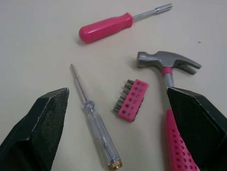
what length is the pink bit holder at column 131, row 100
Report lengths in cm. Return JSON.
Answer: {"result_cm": 5.0}
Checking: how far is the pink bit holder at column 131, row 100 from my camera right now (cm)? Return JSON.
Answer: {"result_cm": 15.5}
